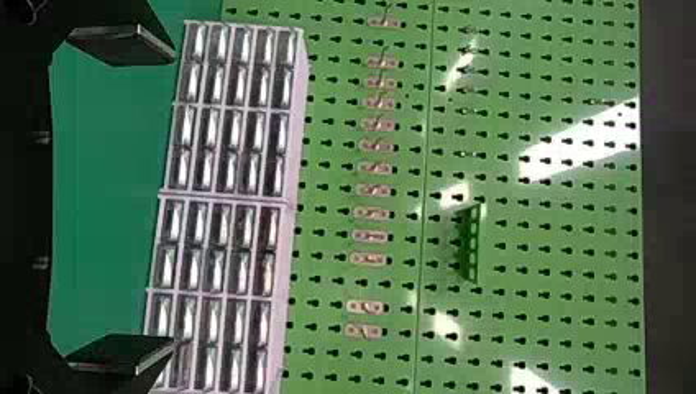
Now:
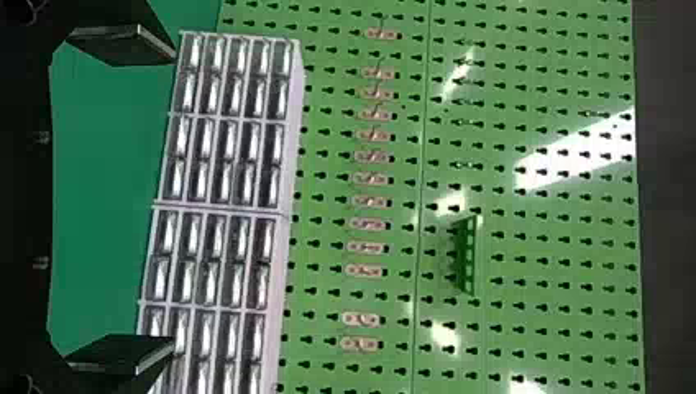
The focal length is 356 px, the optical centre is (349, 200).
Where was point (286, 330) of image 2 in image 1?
[291, 318]
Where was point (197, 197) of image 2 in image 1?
[203, 186]
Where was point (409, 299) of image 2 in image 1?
[413, 287]
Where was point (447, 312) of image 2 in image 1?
[450, 300]
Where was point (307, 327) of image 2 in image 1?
[312, 315]
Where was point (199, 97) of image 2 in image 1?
[203, 87]
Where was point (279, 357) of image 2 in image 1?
[285, 344]
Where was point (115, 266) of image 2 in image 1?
[124, 254]
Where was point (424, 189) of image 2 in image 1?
[428, 178]
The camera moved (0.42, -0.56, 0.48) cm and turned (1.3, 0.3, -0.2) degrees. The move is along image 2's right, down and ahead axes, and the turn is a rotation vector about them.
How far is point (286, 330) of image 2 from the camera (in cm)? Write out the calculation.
Match in image 1: (291, 318)
Lens distortion: small
With the camera's turn undone = (291, 318) rotated by (-1.3, -0.3, 0.2) degrees = (288, 327)
Disparity in y = 327 − 330 = -3 px, too small to triangulate
Estimated depth ≈ 73.2 cm
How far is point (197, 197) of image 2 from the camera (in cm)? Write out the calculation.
Match in image 1: (203, 186)
Lens distortion: small
With the camera's turn undone = (203, 186) rotated by (-1.3, -0.3, 0.2) degrees = (201, 194)
Disparity in x = 201 − 197 = 4 px, too small to triangulate
Estimated depth ≈ 61.4 cm
